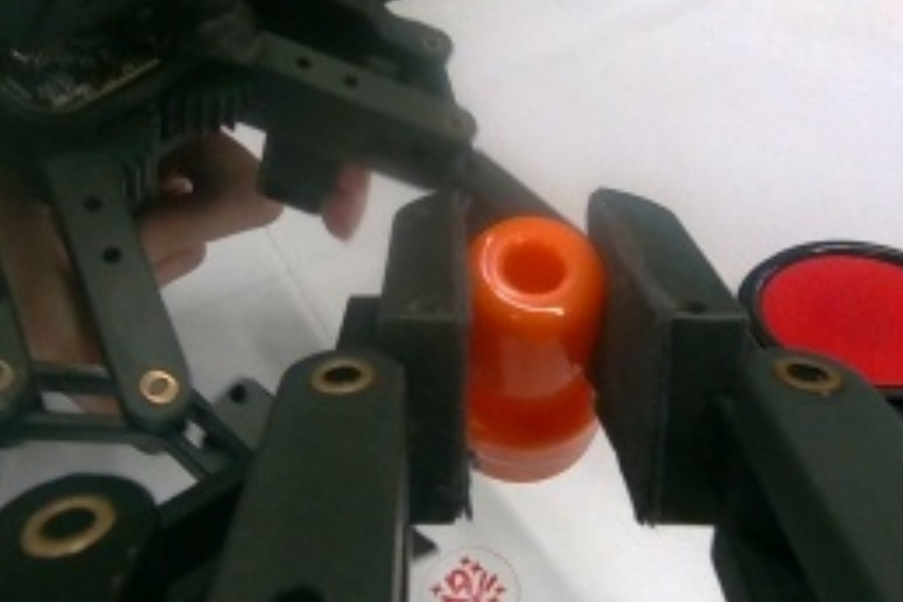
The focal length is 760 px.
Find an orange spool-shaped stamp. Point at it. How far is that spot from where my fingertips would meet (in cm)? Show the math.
Where the fingertips would meet: at (521, 257), depth ≈ 11.2 cm
Orange spool-shaped stamp: at (537, 264), depth ≈ 9.4 cm
Forward = object depth - fingertip depth = 9.4 - 11.2 = -1.8 cm
Right of the fingertips ≈ 0.1 cm
Down from the fingertips ≈ 0.0 cm
Total distance = sqrt(forward^2 + right^2 + down^2) = sqrt((-1.8)^2 + 0.1^2 + 0.0^2) = 1.8 cm
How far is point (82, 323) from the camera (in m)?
0.125
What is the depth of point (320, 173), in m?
0.163
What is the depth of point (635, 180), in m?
0.314
